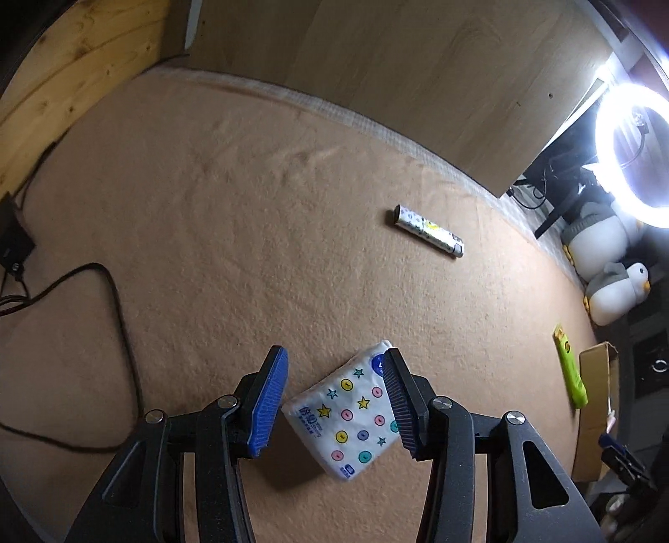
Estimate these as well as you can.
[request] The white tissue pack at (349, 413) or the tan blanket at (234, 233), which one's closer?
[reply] The white tissue pack, I think.
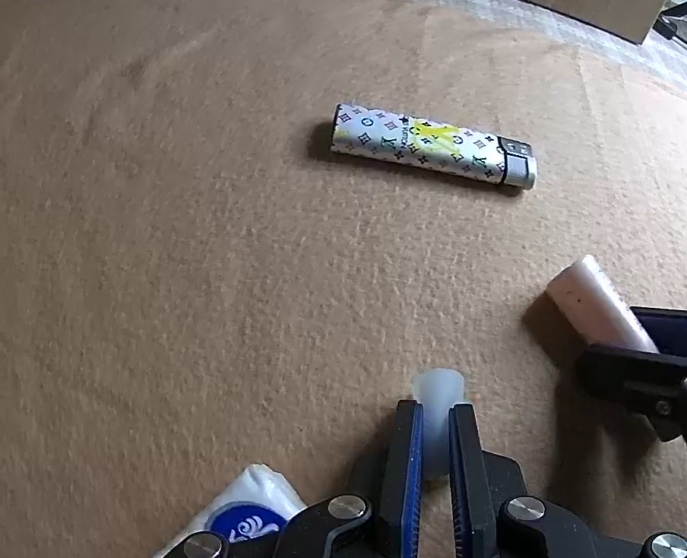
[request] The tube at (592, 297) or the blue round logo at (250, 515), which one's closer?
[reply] The blue round logo, I think.
